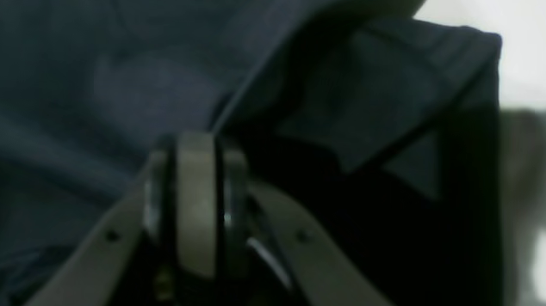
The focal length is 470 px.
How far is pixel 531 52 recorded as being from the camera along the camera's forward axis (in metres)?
0.211

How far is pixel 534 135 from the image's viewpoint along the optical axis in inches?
8.43

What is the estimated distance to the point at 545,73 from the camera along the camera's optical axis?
0.694ft

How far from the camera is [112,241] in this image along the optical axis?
0.079 meters

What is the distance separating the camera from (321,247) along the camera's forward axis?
3.21 inches

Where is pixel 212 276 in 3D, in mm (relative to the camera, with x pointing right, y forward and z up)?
(-12, 90, -24)

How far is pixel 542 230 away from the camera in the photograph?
217mm

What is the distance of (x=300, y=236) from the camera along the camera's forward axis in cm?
8.5

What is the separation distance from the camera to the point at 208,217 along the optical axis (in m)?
0.091

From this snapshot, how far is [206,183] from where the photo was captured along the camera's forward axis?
9.3 cm

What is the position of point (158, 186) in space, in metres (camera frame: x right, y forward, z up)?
(-0.023, 0.091, -0.007)
